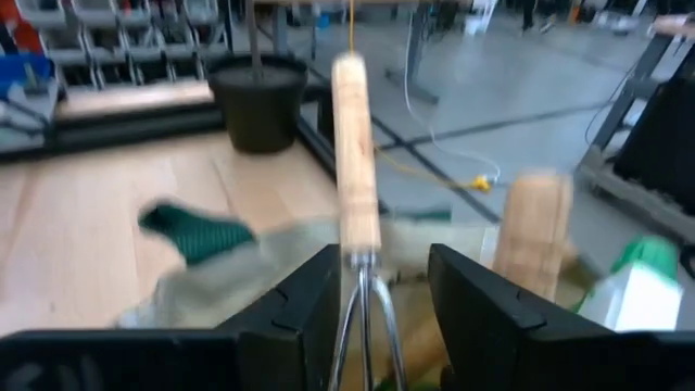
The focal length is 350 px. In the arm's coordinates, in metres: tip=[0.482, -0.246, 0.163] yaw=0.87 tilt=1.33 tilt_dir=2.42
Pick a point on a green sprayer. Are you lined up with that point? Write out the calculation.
Green sprayer: at (643, 279)
Going straight down, the gripper lands at: (379, 278)
Error right in the image ≈ 0.072 m
Error up in the image ≈ -0.012 m
Image right, in the arm's axes = (cos(yaw), sin(yaw)) = (cos(0.87), sin(0.87)) = (0.645, 0.764)
Image up, in the arm's axes = (-sin(yaw), cos(yaw)) = (-0.764, 0.645)
Move = error right · image right + error up · image up = 0.072 · (0.645, 0.764) + (-0.012) · (-0.764, 0.645) = (0.056, 0.047) m
Target = tip + move = (0.482, -0.246) + (0.056, 0.047) = (0.538, -0.199) m
Length of the move = √(0.056² + 0.047²) = 0.073 m
Lined up (within 0.02 m)? 0.073 ≥ 0.02, so no
